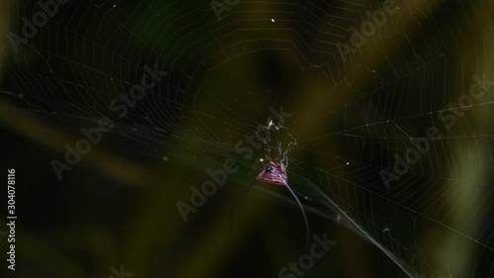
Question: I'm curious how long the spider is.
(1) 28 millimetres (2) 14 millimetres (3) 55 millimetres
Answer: (1)

